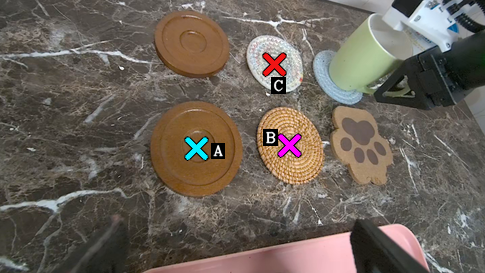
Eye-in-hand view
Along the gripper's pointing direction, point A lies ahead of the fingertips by 16 cm.
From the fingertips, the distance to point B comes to 24 cm.
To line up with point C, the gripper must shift right.
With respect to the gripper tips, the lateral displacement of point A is 5 cm to the left.
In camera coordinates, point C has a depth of 38 cm.
